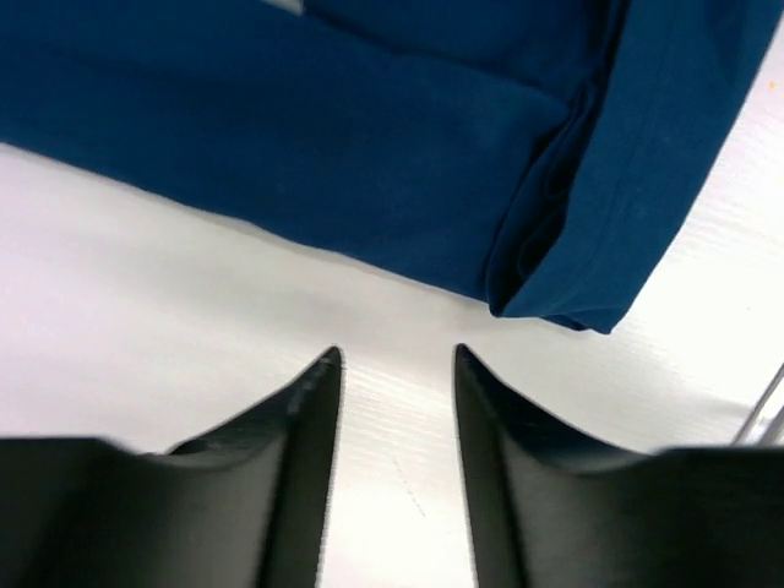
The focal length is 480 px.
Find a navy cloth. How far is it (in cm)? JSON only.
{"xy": [510, 153], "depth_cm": 20.1}
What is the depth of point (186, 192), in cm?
21.0
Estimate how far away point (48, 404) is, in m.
0.249
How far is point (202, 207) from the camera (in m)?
0.214
